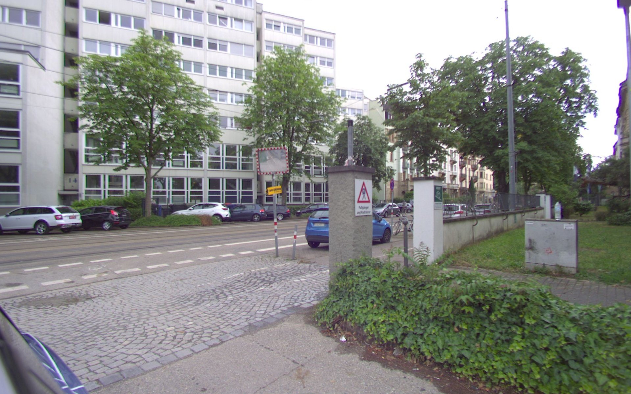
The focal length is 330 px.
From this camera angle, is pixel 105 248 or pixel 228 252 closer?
pixel 228 252

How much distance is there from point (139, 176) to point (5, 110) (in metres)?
10.9

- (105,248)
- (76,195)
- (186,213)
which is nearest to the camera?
(105,248)

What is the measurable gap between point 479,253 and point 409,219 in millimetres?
2775

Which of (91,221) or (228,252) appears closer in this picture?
(228,252)

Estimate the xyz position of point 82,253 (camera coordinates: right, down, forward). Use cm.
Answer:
(-709, 175, 1019)

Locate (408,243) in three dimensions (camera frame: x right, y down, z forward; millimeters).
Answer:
(1763, 827, 5904)

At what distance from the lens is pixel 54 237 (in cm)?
1615

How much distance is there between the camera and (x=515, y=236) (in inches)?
415

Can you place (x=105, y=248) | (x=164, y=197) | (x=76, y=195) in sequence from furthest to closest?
(x=164, y=197) → (x=76, y=195) → (x=105, y=248)

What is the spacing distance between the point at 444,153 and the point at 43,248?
58.6 feet

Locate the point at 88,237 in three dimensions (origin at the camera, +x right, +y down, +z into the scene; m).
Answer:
(-10.61, 1.96, 15.68)

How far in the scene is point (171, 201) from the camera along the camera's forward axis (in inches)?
1350

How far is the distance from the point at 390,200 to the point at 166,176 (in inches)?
1559

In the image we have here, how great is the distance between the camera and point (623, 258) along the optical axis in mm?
6624

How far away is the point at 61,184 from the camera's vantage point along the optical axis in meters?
29.8

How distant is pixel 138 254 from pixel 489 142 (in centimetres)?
3085

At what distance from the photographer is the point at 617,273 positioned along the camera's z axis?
548 centimetres

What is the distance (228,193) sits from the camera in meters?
36.6

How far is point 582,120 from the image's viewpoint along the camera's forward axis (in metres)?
28.5

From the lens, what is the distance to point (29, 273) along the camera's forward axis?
7.49m

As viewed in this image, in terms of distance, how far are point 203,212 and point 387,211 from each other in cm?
1769

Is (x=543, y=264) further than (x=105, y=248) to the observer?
No
